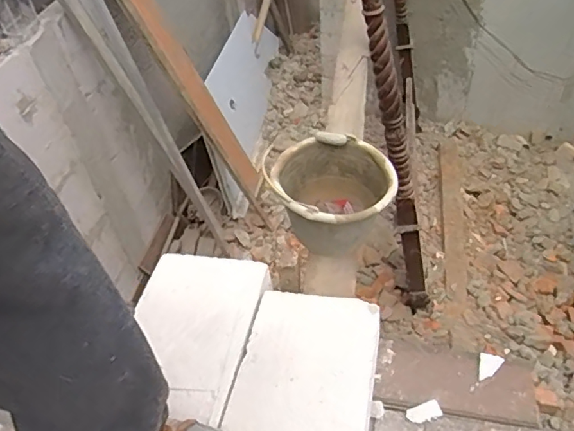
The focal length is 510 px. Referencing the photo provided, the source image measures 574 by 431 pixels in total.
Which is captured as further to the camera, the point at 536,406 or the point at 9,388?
the point at 536,406

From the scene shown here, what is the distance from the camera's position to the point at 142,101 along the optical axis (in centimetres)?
257.9

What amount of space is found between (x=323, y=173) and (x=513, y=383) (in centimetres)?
66.3

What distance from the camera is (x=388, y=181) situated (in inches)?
47.19

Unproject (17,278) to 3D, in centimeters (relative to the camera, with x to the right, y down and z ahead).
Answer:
(-19.2, 4.4, 38.8)

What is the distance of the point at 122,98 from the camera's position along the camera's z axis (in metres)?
2.776

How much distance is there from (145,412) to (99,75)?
2.201 meters

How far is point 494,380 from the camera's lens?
0.957 meters

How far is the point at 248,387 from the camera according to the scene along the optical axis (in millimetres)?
775

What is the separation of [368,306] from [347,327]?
0.176 feet

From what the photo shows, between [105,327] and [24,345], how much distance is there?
62 mm

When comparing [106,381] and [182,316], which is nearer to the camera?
[106,381]

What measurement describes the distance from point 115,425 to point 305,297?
0.400 m

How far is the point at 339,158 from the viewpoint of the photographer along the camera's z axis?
1.298 meters

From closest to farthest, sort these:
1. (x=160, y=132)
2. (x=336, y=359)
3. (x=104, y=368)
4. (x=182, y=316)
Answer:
(x=104, y=368)
(x=336, y=359)
(x=182, y=316)
(x=160, y=132)

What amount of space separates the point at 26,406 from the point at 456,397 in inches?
28.31

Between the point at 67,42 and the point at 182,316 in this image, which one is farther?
the point at 67,42

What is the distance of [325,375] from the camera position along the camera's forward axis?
76.6cm

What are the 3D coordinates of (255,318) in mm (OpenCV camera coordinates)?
(-48, 166, 859)

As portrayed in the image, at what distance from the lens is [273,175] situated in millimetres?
1179

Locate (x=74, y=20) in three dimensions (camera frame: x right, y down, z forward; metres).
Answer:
(-0.917, -0.850, 2.271)

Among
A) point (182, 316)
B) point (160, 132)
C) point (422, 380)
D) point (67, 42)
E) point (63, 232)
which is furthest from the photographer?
point (160, 132)

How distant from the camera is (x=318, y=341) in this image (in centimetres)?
81.5
